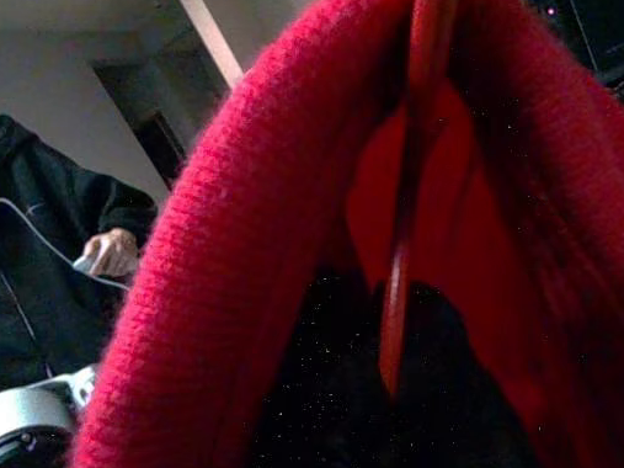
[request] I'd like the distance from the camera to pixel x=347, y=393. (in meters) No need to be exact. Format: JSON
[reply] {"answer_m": 0.06}
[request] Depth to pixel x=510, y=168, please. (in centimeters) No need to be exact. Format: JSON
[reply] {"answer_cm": 7}
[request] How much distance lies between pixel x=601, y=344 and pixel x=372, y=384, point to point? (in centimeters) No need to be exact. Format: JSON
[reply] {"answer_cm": 3}
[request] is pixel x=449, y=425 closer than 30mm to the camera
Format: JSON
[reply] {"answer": false}
